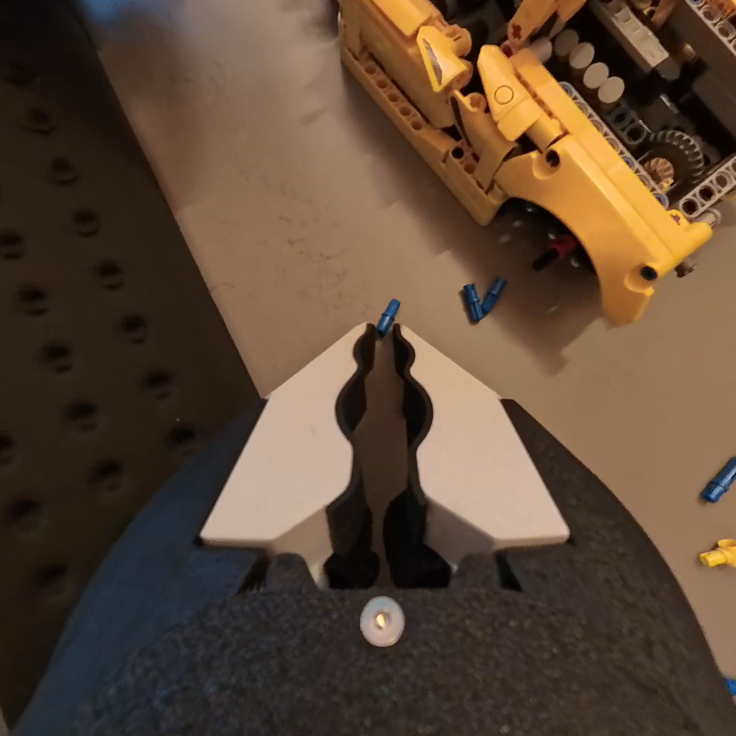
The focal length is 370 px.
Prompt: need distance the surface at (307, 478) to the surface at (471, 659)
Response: 0.04 metres

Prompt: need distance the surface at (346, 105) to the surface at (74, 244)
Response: 0.12 metres

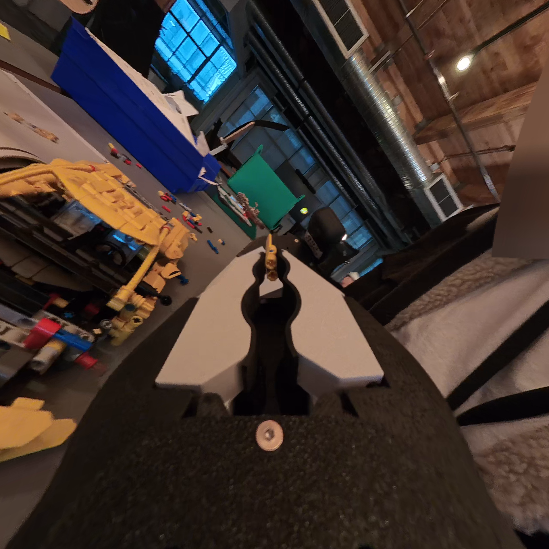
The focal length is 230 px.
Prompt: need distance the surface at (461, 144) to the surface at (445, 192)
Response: 0.72 metres

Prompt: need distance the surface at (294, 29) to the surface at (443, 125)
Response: 3.35 metres

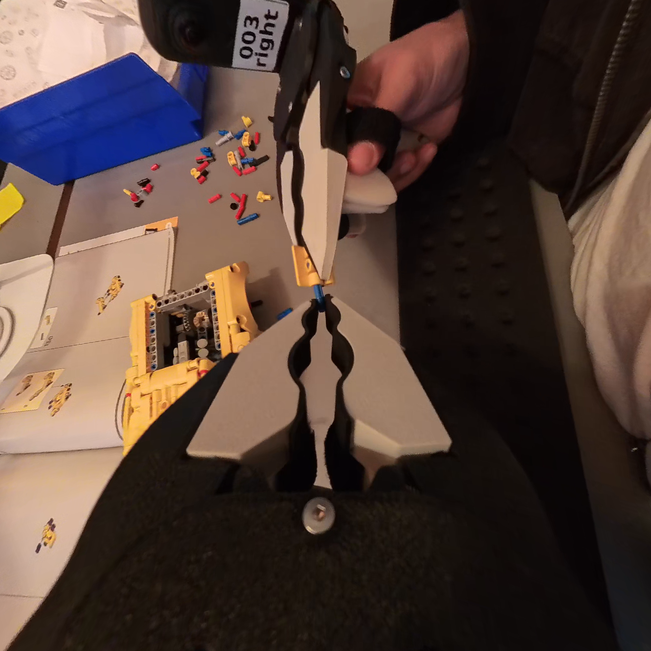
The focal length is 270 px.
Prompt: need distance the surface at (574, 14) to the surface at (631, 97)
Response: 0.06 metres

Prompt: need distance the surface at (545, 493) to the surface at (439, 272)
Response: 0.15 metres

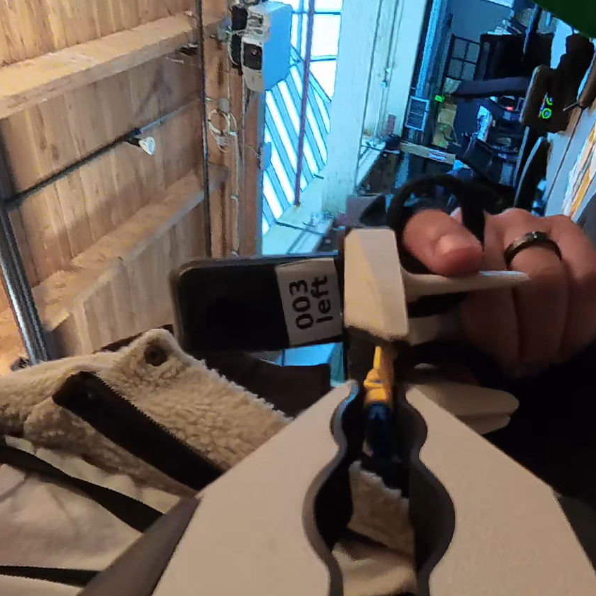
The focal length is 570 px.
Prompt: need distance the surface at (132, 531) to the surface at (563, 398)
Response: 0.25 metres

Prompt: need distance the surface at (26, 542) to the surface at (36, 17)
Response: 4.24 metres

